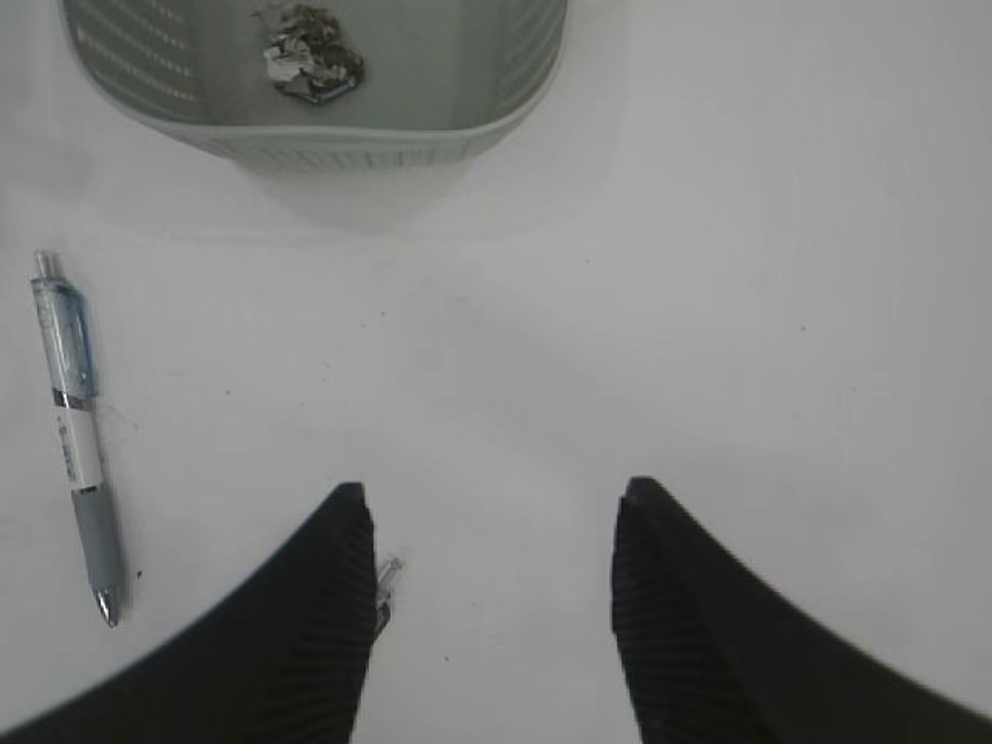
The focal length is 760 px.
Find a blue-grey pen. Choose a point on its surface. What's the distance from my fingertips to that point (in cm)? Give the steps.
Where the fingertips would meet: at (491, 502), depth ≈ 12.1 cm
Blue-grey pen: at (75, 434), depth ≈ 29.7 cm
Forward = object depth - fingertip depth = 29.7 - 12.1 = 17.6 cm
Right of the fingertips ≈ -16.3 cm
Down from the fingertips ≈ 1.0 cm
Total distance = sqrt(forward^2 + right^2 + down^2) = sqrt(17.6^2 + (-16.3)^2 + 1.0^2) = 24.0 cm
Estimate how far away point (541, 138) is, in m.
0.327
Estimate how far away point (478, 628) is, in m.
0.321
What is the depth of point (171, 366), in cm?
31.1
